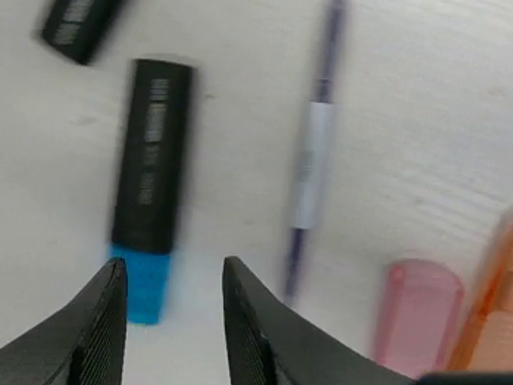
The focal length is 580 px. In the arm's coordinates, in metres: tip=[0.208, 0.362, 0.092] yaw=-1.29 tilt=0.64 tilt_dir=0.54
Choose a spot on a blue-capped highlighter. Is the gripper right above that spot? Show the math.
Blue-capped highlighter: pixel (152, 160)
Spot straight below the gripper: (217, 183)
Offset right in the image ≈ -0.023 m
Offset up in the image ≈ 0.011 m
Image right, in the arm's axes = (cos(yaw), sin(yaw)) = (cos(-1.29), sin(-1.29)) = (0.277, -0.961)
Image up, in the arm's axes = (-sin(yaw), cos(yaw)) = (0.961, 0.277)
Move = offset right * image right + offset up * image up = -0.023 * (0.277, -0.961) + 0.011 * (0.961, 0.277) = (0.004, 0.025) m
New position = tip + move = (0.208, 0.362) + (0.004, 0.025) = (0.212, 0.387) m
Length of the move = sqrt(0.004^2 + 0.025^2) = 0.025 m
Lined up (within 0.02 m)? 0.025 >= 0.02, so no
